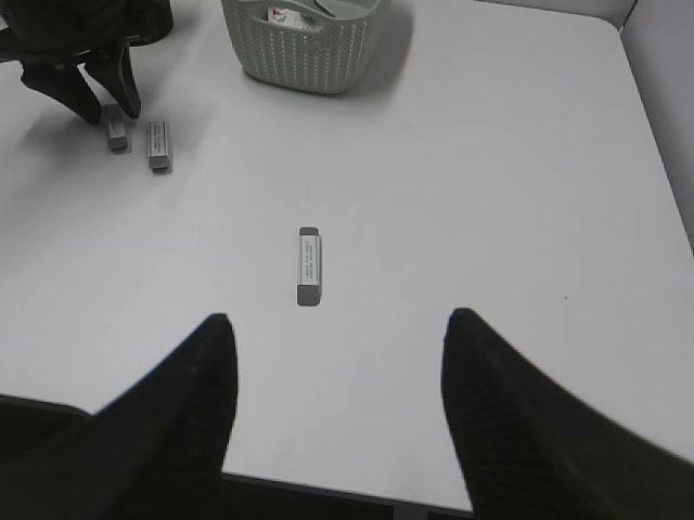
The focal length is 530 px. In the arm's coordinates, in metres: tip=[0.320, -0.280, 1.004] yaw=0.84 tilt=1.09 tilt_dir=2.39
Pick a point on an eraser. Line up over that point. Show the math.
Eraser: pixel (309, 286)
Going straight down, the gripper lands: below the image
Offset right in the image ≈ -0.011 m
Offset up in the image ≈ 0.156 m
Image right, in the arm's axes = (cos(yaw), sin(yaw)) = (cos(0.84), sin(0.84)) = (0.667, 0.745)
Image up, in the arm's axes = (-sin(yaw), cos(yaw)) = (-0.745, 0.667)
Move = offset right × image right + offset up × image up = -0.011 × (0.667, 0.745) + 0.156 × (-0.745, 0.667) = (-0.124, 0.096) m
New position = tip + move = (0.320, -0.280) + (-0.124, 0.096) = (0.196, -0.184) m
Distance to move = √((-0.124)² + 0.096²) = 0.157 m
Lined up to begin with (within 0.02 m)? 0.157 ≥ 0.02, so no
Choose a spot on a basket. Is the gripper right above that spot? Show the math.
Basket: pixel (321, 60)
Going straight down, the gripper lands: below the image
Offset right in the image ≈ -0.005 m
Offset up in the image ≈ 0.374 m
Image right, in the arm's axes = (cos(yaw), sin(yaw)) = (cos(0.84), sin(0.84)) = (0.667, 0.745)
Image up, in the arm's axes = (-sin(yaw), cos(yaw)) = (-0.745, 0.667)
Move = offset right × image right + offset up × image up = -0.005 × (0.667, 0.745) + 0.374 × (-0.745, 0.667) = (-0.282, 0.246) m
New position = tip + move = (0.320, -0.280) + (-0.282, 0.246) = (0.038, -0.034) m
Distance to move = √((-0.282)² + 0.246²) = 0.374 m
Lined up (within 0.02 m)? 0.374 ≥ 0.02, so no
